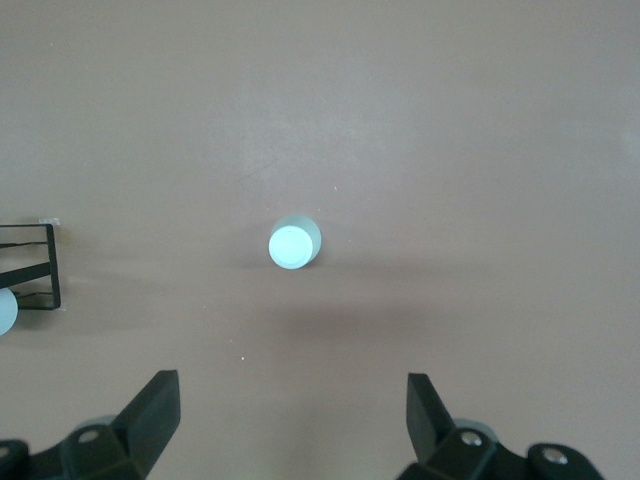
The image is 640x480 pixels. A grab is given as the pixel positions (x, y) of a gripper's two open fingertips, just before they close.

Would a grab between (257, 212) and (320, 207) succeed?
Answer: No

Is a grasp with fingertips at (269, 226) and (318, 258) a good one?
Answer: Yes

